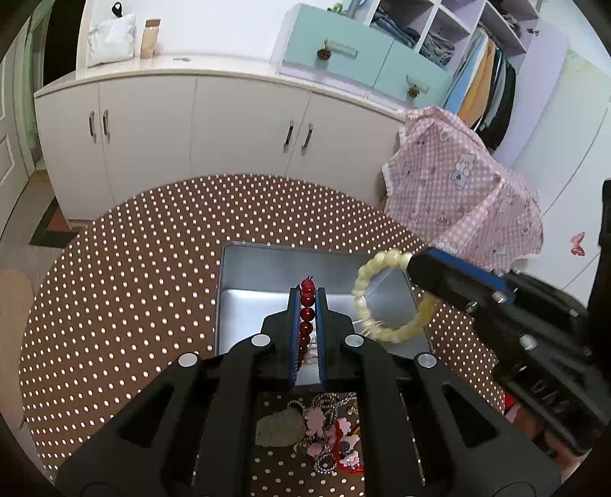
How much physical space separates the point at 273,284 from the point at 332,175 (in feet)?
2.628

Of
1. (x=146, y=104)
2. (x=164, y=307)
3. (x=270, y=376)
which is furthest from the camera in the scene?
(x=146, y=104)

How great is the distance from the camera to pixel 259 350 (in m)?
0.072

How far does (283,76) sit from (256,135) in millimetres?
222

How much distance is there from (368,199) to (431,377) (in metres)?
1.067

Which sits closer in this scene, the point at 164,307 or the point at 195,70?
the point at 164,307

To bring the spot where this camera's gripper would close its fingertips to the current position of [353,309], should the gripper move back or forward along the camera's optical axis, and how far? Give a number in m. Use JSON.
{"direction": "forward", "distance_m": 0.082}

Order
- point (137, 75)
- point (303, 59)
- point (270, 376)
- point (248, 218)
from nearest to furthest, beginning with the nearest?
1. point (270, 376)
2. point (248, 218)
3. point (137, 75)
4. point (303, 59)

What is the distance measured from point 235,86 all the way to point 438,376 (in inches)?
30.54

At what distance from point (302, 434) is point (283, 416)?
20mm

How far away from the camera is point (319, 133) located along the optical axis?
780 mm

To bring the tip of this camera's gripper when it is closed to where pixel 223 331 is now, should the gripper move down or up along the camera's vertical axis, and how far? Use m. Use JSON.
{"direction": "down", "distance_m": 0.040}

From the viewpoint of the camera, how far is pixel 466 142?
647mm

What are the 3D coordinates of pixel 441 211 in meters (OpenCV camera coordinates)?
(0.457, -0.083, 0.708)

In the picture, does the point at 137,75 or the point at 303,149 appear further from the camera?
the point at 303,149

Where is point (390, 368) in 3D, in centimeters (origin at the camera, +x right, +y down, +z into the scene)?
(2.6, 4.1, 6.2)

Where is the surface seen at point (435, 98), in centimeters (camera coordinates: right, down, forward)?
(56.5, -60.0, 79.4)

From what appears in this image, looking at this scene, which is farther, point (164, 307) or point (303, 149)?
point (303, 149)

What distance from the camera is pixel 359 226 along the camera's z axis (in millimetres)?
309

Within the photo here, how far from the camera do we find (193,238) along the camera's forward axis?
21.8cm

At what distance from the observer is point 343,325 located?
89mm

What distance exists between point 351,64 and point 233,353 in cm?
91.5

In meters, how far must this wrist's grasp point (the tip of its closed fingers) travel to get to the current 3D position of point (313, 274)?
0.056

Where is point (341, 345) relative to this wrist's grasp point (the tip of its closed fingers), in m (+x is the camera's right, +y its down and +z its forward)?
(0.012, 0.003, -0.055)

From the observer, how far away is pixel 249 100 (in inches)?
25.15

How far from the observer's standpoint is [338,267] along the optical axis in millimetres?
183

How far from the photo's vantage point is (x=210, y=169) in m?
0.785
